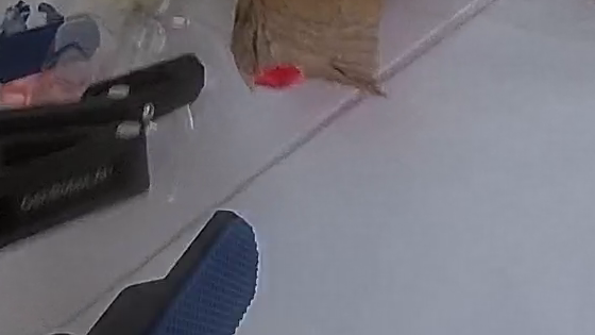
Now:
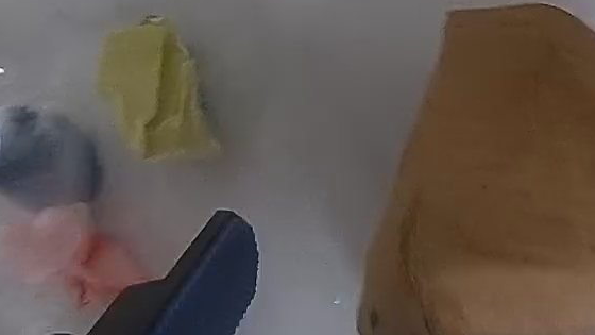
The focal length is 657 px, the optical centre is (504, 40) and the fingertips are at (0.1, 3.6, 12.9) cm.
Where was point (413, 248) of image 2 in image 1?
out of view
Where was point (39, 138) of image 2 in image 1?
[28, 25]
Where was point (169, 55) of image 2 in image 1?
out of view
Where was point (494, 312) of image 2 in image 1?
out of view
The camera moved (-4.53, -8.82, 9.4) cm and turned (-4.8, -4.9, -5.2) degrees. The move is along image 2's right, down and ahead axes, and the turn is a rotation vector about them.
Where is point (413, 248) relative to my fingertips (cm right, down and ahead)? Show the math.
Match in image 1: out of view, so can't triangulate
Depth ≈ 11.9 cm
Right of the camera = (x - centre x) · depth / focal length = (413 - 504) · 11.9 / 657 = -1.6 cm
Down from the camera = (y - centre y) · depth / focal length = (248 - 40) · 11.9 / 657 = 3.8 cm
Offset = (right, down, depth) - fingertips = (-1.6, 3.8, 11.9) - (0.1, 3.6, 12.9) = (-1.7, 0.2, -1.0) cm
Would the fingertips close on that exact spot? yes
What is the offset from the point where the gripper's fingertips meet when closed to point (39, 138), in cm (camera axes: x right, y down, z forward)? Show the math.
Match in image 1: (28, 25)
Lens distortion: too large to triangulate
Depth ≈ 19.2 cm
Right of the camera ≈ -16.8 cm
Down from the camera ≈ 3.6 cm
Offset = (right, down, depth) - fingertips = (-16.8, 3.6, 19.2) - (0.1, 3.6, 12.9) = (-16.9, 0.0, 6.3) cm
Would the fingertips close on that exact spot? no
